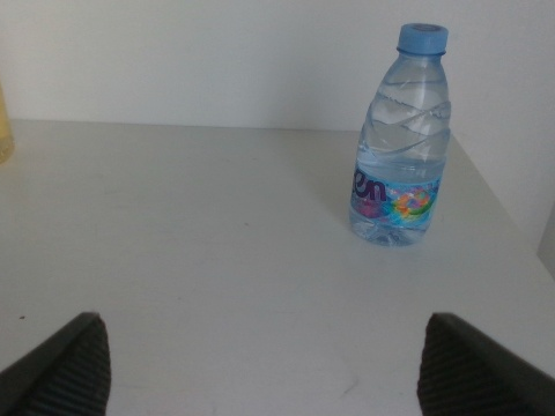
the bottle at pixel [406, 133] forward distance from tips along the approach axis	0.274 metres
Fingers up or down in cam image for the blue cap at pixel [423, 36]	up
the bottle at pixel [406, 133] left or right of hand	right
